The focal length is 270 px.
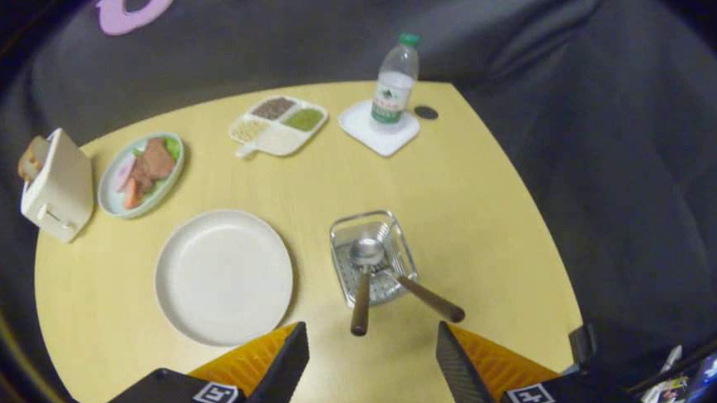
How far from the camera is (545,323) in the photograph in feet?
1.022

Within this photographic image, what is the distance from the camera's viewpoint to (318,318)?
0.308 meters

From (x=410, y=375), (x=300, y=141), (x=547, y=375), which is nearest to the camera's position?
(x=547, y=375)

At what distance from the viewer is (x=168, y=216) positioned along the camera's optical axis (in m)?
0.371

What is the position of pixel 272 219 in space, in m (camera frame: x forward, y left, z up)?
(0.387, 0.126, -0.028)

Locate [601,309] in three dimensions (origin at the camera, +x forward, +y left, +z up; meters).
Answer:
(0.427, -0.612, -0.295)

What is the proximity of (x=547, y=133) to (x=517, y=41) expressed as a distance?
33.1cm

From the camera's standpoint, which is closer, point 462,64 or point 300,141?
point 300,141

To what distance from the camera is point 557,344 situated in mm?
290

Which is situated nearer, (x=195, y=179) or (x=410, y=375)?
(x=410, y=375)

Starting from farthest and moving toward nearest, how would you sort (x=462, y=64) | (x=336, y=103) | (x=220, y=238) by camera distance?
(x=462, y=64) → (x=336, y=103) → (x=220, y=238)

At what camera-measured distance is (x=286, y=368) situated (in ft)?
0.310

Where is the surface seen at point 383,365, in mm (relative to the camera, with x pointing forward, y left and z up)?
(275, -26, -228)

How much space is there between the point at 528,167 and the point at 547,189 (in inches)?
4.60

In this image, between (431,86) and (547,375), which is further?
(431,86)

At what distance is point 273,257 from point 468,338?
28.7cm

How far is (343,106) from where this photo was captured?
551 millimetres

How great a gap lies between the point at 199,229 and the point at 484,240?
43.6 cm

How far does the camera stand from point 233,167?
43.5cm

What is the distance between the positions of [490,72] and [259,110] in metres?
0.647

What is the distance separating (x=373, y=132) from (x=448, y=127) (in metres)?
0.176

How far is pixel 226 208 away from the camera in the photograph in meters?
0.390

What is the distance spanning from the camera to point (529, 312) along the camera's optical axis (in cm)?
32.2
